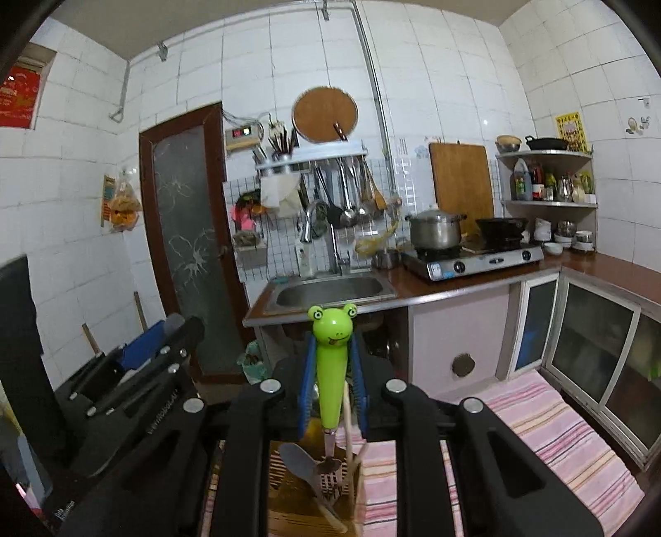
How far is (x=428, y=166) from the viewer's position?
1348mm

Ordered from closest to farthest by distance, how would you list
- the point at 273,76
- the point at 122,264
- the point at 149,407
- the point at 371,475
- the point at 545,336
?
the point at 149,407 < the point at 371,475 < the point at 545,336 < the point at 273,76 < the point at 122,264

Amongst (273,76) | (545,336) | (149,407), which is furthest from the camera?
(273,76)

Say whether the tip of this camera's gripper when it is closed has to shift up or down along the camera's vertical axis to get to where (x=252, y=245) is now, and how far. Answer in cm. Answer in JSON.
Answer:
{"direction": "up", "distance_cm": 16.6}

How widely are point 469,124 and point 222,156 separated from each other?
62.05 inches

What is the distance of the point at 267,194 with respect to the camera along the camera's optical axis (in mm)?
1180

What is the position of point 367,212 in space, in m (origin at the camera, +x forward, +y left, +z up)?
(1.308, -0.191, 0.308)

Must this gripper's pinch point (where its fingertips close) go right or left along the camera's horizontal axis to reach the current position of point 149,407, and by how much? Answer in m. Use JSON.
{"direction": "left", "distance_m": 0.076}

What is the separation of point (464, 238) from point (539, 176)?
0.750 m

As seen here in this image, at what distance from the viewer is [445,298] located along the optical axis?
94.7 centimetres

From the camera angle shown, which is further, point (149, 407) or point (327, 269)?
point (327, 269)

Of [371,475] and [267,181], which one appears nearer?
[371,475]

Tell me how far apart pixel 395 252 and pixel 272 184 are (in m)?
0.734

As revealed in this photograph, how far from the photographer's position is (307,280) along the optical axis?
51.17 inches

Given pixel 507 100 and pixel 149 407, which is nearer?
pixel 149 407

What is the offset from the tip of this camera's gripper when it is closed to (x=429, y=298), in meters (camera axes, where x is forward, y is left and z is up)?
(0.760, -0.359, -0.063)

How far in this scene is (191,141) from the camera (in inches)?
49.41

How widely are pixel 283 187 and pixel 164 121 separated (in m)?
1.039

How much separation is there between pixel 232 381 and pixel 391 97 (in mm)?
2171

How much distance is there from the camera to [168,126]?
120.5 centimetres

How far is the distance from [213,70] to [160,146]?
61.2cm

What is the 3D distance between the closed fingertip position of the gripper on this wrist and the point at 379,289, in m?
0.933

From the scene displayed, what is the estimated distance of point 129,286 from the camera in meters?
1.377

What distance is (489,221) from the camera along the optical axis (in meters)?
1.103

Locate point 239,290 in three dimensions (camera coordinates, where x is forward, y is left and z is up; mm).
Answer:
(1474, 558, -115)

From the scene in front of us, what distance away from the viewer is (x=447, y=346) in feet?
3.330

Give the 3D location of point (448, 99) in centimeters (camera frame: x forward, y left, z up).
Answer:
(125.3, -75.9, 111.6)
